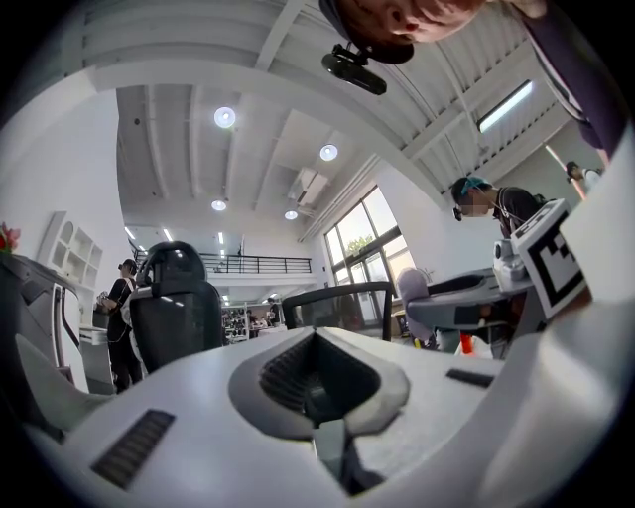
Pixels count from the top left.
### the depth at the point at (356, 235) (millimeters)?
5015 millimeters

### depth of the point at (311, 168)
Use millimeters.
4459 millimeters

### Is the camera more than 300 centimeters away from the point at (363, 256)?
yes

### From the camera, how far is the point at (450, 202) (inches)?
97.8 inches

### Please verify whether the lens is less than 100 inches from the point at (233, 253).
no

